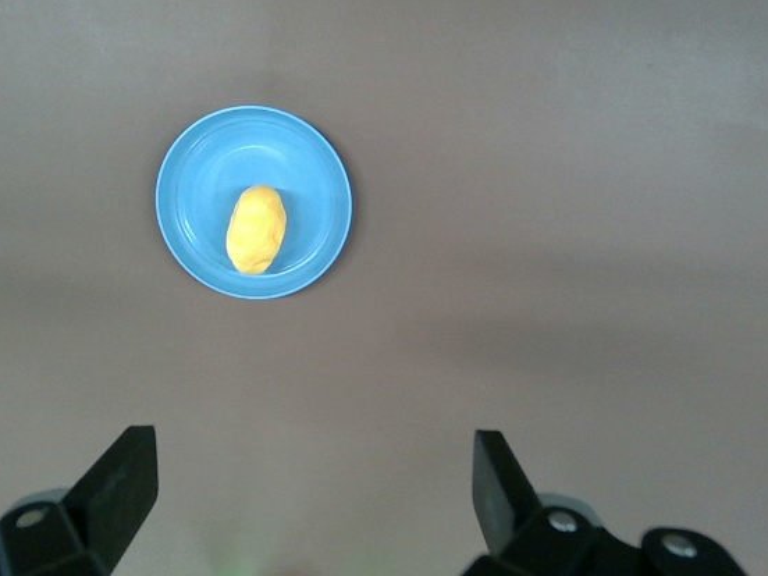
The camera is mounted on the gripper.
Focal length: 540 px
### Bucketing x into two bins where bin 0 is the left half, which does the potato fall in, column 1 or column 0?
column 0

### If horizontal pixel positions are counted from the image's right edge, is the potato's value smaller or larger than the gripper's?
larger

